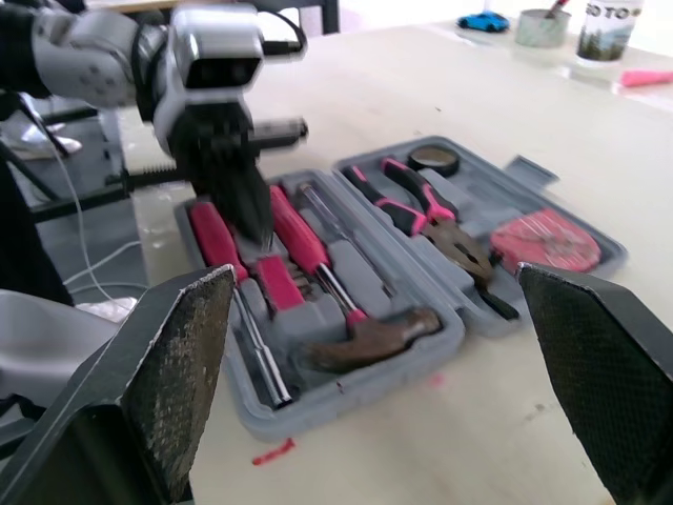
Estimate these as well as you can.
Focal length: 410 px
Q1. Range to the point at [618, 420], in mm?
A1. 66mm

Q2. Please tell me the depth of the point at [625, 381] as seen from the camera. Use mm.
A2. 65mm

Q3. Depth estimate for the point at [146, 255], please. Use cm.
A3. 30.2cm

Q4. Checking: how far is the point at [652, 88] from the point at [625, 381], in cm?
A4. 62.6cm

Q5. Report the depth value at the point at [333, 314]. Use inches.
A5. 9.1in

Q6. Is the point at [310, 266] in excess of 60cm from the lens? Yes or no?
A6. no

